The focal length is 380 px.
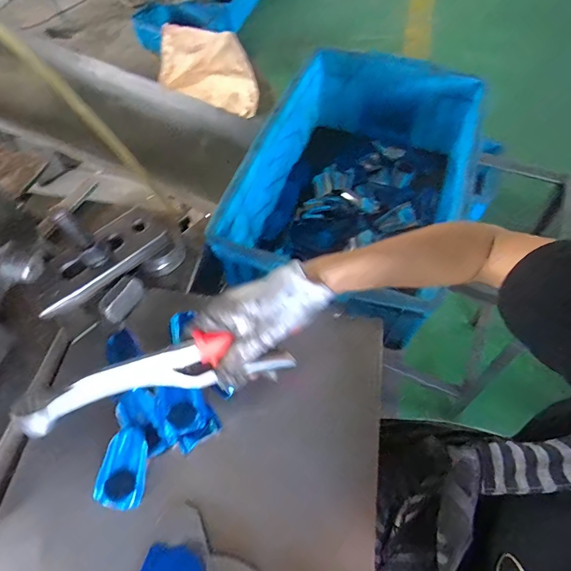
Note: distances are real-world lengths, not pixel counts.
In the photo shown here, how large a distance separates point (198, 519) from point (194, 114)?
154.1 cm

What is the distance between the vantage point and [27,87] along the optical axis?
1.465 meters

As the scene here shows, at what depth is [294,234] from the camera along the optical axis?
0.644 meters

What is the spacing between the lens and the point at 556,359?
30.2cm

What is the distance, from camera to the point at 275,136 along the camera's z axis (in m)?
0.624

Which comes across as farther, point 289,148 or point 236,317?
point 289,148

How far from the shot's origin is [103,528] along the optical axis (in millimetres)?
375

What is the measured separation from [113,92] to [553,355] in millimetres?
1716

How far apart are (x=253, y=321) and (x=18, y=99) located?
68.56 inches

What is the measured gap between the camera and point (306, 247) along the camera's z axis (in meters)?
0.638

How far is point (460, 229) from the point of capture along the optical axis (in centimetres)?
33.8

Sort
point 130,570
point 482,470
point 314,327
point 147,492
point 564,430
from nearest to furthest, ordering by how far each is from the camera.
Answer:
1. point 482,470
2. point 564,430
3. point 130,570
4. point 147,492
5. point 314,327

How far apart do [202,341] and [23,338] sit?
0.236 meters

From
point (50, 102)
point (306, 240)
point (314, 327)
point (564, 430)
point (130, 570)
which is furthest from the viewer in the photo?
point (50, 102)

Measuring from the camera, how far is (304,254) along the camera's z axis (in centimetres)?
63.0

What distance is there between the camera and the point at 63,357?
41.4cm

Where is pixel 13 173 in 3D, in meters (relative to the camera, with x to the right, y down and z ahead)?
(-0.420, -0.174, 0.586)

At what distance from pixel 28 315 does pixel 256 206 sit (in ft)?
1.146

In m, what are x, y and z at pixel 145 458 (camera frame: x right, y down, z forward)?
(-0.134, 0.166, 0.365)

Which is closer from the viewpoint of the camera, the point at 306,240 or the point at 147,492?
the point at 147,492

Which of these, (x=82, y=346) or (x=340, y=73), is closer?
(x=82, y=346)

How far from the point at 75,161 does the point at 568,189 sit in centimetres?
180.5

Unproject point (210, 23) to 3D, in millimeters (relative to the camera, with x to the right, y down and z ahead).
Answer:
(-465, -1635, 2361)
